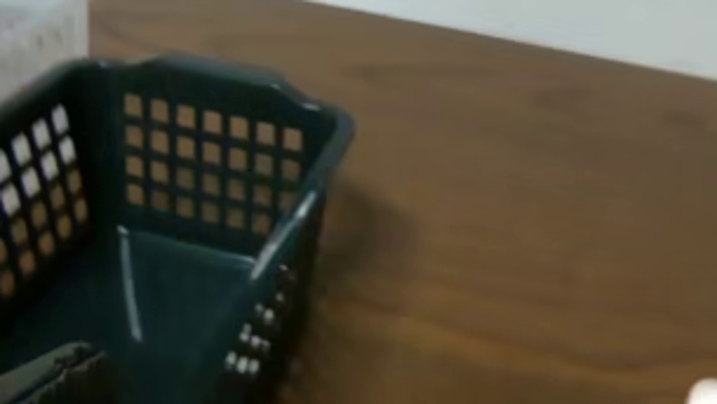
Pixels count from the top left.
How much distance separates the camera from the spot at (41, 128)?
Answer:
35 cm
Q: distance between the spot at (650, 266) and the spot at (711, 102)?
Answer:
23 cm
From the camera, how far is the spot at (104, 179)?
Answer:
37 cm
Give me the depth of the spot at (262, 111).
Answer:
33 cm
Distance of the spot at (650, 266) from the lens?
Answer:
39 cm
How far away from the viewer does the spot at (711, 102) sit?
Answer:
55 cm
Based on this photo, what's the distance between the spot at (97, 280) and the spot at (41, 128)?
Answer:
7 cm
Estimate the distance between the camera and the spot at (97, 280).
Answer:
36 cm
